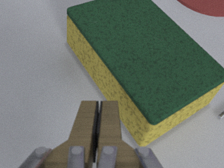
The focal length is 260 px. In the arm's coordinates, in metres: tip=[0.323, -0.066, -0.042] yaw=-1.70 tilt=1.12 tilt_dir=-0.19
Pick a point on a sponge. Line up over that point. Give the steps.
Sponge: pixel (143, 62)
Going straight down, the gripper lands at: (95, 136)
Error right in the picture ≈ 0.026 m
Error up in the picture ≈ 0.037 m
Picture right, in the arm's axes = (cos(yaw), sin(yaw)) = (cos(-1.70), sin(-1.70)) = (-0.129, -0.992)
Picture up, in the arm's axes = (-sin(yaw), cos(yaw)) = (0.992, -0.129)
Move = error right · picture right + error up · picture up = 0.026 · (-0.129, -0.992) + 0.037 · (0.992, -0.129) = (0.033, -0.031) m
New position = tip + move = (0.323, -0.066) + (0.033, -0.031) = (0.356, -0.097) m
Distance to move = √(0.033² + (-0.031)²) = 0.045 m
Lined up before the move (within 0.02 m)? 0.045 ≥ 0.02, so no
